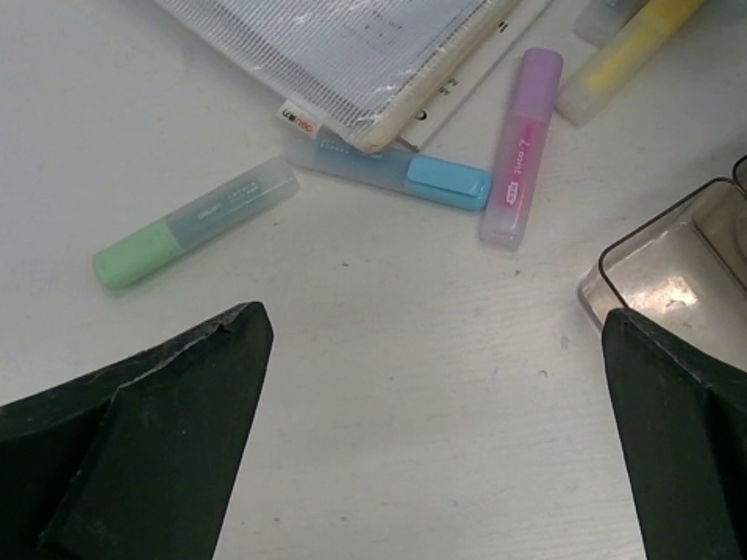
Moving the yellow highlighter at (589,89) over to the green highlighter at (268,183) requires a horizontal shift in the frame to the left.
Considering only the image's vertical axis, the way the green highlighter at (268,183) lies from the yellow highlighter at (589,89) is down.
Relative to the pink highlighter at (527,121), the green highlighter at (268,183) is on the left in the image.
